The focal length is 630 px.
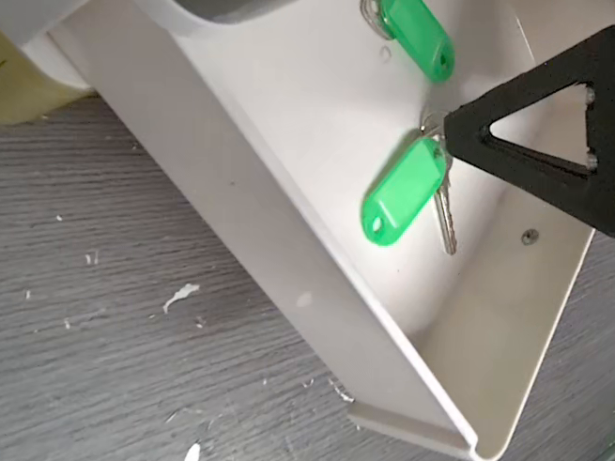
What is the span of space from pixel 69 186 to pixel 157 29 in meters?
0.131

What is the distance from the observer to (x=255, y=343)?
11.58 inches

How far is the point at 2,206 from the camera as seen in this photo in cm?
23.9

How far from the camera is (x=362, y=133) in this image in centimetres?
23.0

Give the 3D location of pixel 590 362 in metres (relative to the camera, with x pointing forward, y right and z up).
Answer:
(0.467, 0.223, -0.098)

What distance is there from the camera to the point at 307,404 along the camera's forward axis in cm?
30.9

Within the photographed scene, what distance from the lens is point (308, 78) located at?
21.4 cm

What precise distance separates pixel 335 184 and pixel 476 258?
0.081 m

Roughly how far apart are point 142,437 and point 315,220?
0.483 ft

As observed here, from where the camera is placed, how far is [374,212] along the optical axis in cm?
23.1

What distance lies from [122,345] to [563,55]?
0.622 feet

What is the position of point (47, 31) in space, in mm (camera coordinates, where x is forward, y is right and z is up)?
(156, -56, 43)

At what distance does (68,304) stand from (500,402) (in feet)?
0.513

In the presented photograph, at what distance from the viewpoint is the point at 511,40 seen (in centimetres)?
29.3

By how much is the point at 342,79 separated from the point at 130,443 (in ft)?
0.494

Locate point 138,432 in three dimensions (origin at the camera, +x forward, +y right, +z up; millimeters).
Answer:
(264, -59, -70)

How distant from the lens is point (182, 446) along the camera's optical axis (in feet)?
0.899

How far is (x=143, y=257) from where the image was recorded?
0.873 feet
